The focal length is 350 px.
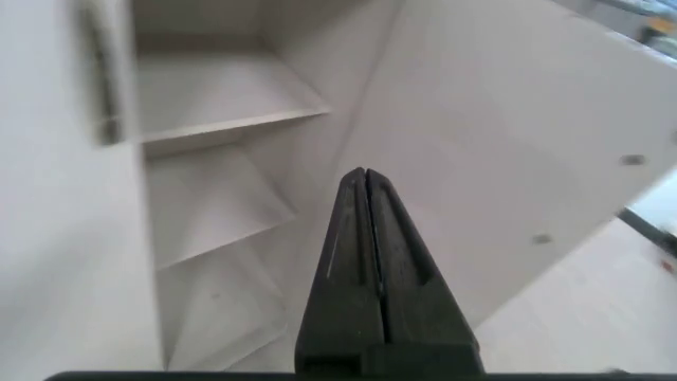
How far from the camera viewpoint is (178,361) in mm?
529
